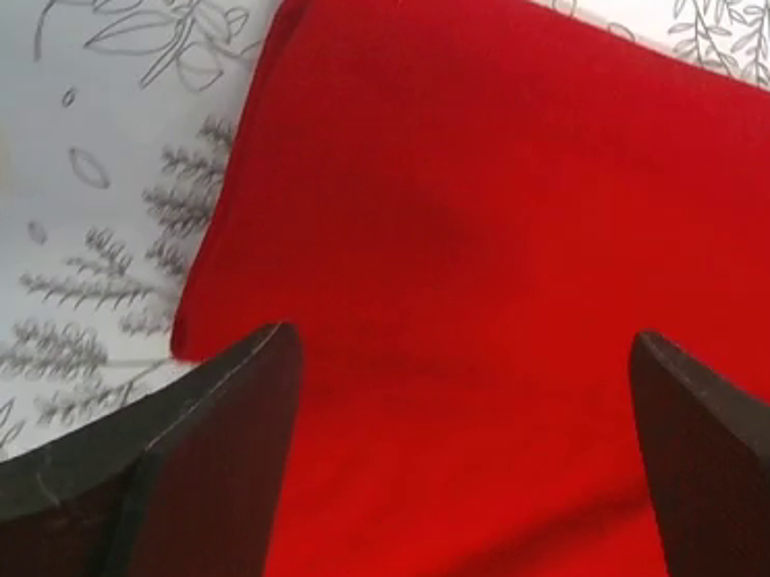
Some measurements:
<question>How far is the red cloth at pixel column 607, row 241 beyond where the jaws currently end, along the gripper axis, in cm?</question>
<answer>5.1</answer>
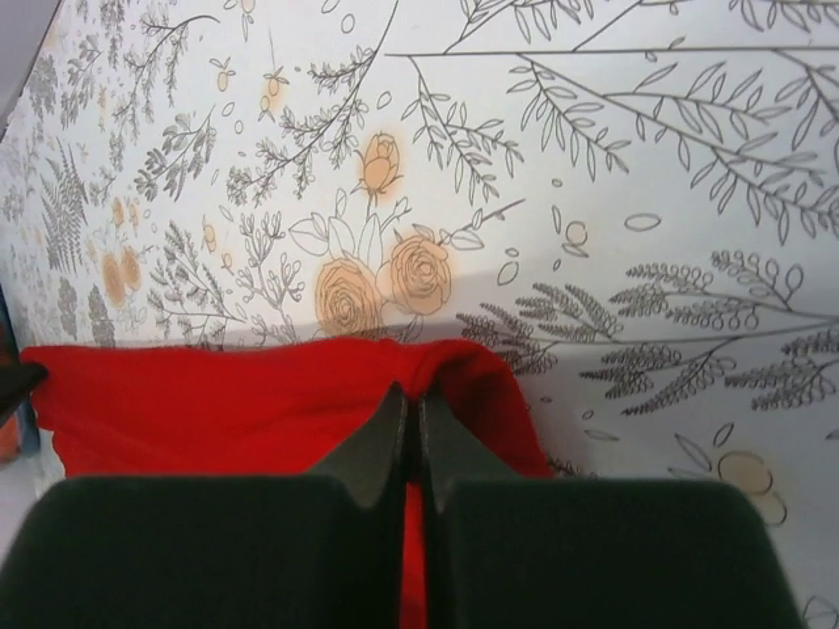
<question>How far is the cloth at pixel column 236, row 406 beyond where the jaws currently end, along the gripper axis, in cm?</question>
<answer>5.4</answer>
